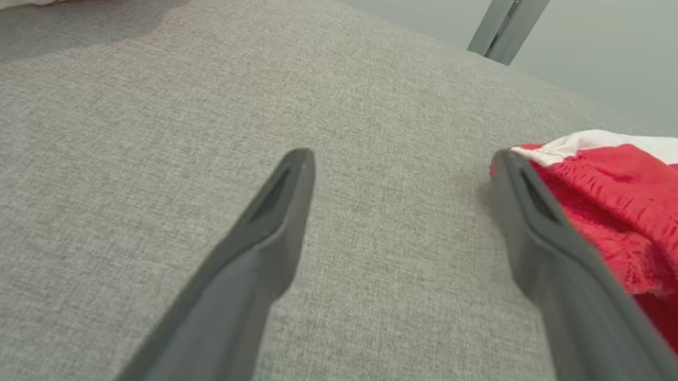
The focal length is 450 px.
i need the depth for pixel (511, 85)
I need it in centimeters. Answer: 35.0 centimeters
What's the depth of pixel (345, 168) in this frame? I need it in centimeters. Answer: 22.5 centimeters
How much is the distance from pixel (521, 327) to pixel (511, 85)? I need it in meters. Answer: 0.225 meters
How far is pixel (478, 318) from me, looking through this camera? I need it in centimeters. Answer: 18.9 centimeters
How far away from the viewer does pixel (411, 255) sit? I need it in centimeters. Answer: 20.0 centimeters
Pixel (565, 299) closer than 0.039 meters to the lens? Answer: No
